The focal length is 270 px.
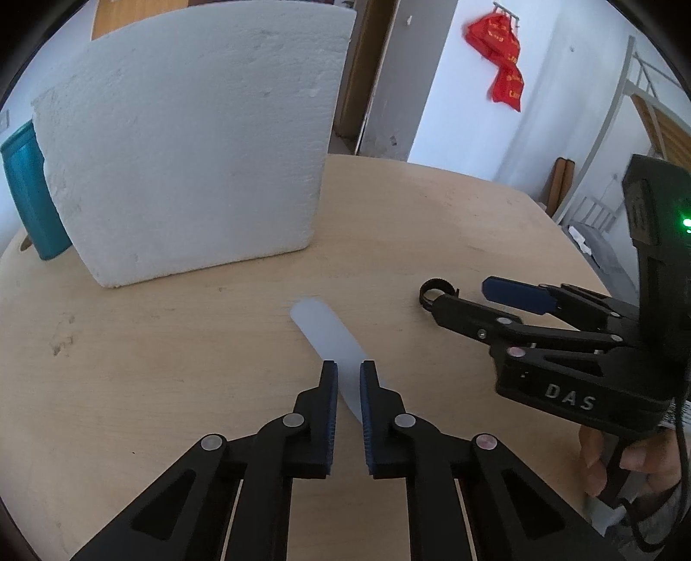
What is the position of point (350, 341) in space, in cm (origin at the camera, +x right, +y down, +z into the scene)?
(0.2, 2.3, 14.6)

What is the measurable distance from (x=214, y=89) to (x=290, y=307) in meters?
0.126

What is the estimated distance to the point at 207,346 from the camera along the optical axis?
12.9cm

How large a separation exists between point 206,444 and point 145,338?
98 millimetres

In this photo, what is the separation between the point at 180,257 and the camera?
14.3 centimetres

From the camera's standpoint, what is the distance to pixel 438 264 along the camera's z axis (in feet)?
0.676

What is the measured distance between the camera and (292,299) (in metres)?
0.158

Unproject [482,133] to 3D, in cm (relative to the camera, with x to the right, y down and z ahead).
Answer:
(83.0, -102.4, 123.8)

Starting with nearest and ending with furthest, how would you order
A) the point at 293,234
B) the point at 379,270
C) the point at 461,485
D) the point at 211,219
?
the point at 461,485, the point at 211,219, the point at 293,234, the point at 379,270

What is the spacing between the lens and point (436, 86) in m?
0.987

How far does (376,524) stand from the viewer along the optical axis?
8.8cm

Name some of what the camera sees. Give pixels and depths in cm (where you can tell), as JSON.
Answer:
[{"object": "teal container", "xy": [26, 194]}, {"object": "desk", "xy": [173, 367], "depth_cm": 11.6}, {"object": "pale translucent strip", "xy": [322, 326], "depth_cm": 14.9}, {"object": "white foam box", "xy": [186, 143], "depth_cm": 9.2}]

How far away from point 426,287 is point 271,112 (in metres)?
0.140

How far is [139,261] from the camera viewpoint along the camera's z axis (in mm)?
129

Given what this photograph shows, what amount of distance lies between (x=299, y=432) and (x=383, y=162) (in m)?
0.342

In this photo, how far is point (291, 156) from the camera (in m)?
0.123

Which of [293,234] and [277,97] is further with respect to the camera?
[293,234]

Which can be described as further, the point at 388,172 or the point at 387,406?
the point at 388,172
